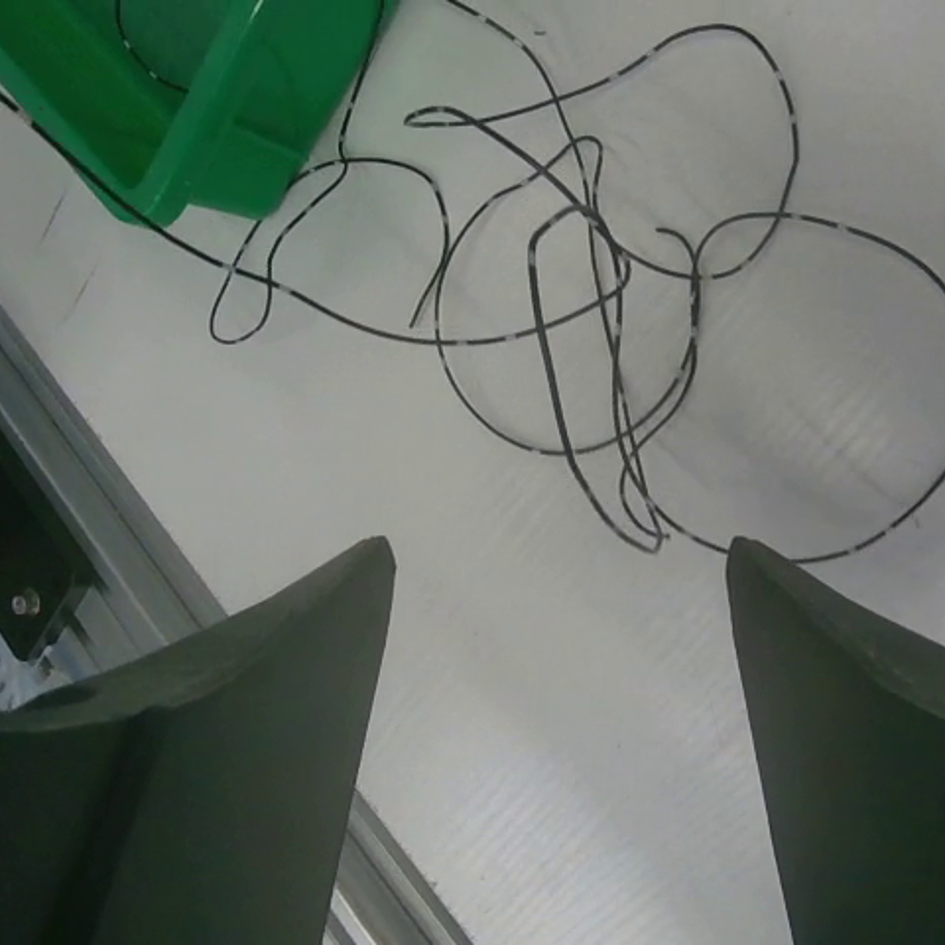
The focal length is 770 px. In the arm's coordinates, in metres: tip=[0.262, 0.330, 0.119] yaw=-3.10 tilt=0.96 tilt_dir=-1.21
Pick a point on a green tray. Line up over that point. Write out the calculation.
Green tray: pixel (264, 67)
Where the gripper would land: (696, 539)
Gap right in the image ≈ -0.130 m
Gap up in the image ≈ 0.157 m
Image right, in the arm's axes = (cos(yaw), sin(yaw)) = (cos(-3.10), sin(-3.10)) = (-0.999, -0.042)
Image up, in the arm's axes = (-sin(yaw), cos(yaw)) = (0.042, -0.999)
Move = gap right × image right + gap up × image up = -0.130 × (-0.999, -0.042) + 0.157 × (0.042, -0.999) = (0.136, -0.151) m
Target = tip + move = (0.262, 0.330) + (0.136, -0.151) = (0.398, 0.179) m
Distance to move = √(0.136² + (-0.151)²) = 0.203 m
Lined up already (within 0.02 m)? 0.203 ≥ 0.02, so no
